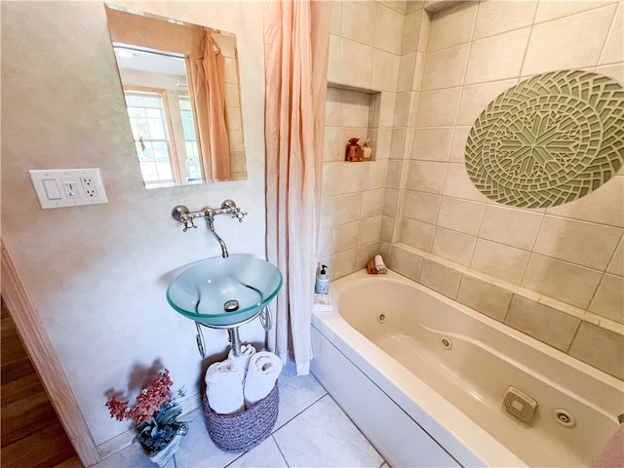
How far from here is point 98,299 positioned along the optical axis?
93 cm

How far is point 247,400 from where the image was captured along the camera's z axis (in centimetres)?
113

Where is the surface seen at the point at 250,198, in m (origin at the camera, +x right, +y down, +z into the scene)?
(-0.30, -0.17, 1.18)

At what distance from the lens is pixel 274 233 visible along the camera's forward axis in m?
1.25

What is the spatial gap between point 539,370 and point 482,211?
80cm

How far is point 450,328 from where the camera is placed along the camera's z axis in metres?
1.49

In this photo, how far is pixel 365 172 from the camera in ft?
5.14

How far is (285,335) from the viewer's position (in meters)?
1.40

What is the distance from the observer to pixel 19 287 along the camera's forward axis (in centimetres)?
78

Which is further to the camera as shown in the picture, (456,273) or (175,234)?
(456,273)

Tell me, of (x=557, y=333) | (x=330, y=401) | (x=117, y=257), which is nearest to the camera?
(x=117, y=257)

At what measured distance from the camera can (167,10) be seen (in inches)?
32.6

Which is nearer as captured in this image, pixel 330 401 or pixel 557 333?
pixel 557 333

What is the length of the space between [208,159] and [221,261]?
1.50ft

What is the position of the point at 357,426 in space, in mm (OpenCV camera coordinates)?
(234, 992, 1265)

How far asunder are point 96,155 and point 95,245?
1.03ft

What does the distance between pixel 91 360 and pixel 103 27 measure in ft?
3.85

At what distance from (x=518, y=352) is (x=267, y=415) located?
4.15ft

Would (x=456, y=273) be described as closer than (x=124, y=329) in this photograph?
No

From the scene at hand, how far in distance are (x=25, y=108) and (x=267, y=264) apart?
906mm

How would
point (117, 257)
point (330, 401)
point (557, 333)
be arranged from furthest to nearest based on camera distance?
point (330, 401), point (557, 333), point (117, 257)

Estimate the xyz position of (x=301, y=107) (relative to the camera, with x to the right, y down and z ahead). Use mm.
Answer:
(-43, -528, 1027)

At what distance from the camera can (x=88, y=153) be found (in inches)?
31.6
